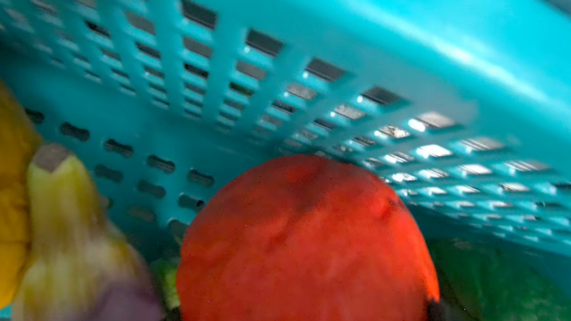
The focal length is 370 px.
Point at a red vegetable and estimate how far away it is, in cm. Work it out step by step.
Location: (305, 252)
Edges: (177, 289), (439, 289)
Size in the image = 439 - 177 = 262 px
Actual size ≈ 6.0 cm
Depth = focal length * actual size / size in the image = 370 * 6.0 / 262 = 8.5 cm
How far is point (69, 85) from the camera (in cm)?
11.5
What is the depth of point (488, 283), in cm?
10.0
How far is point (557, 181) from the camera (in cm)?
6.4
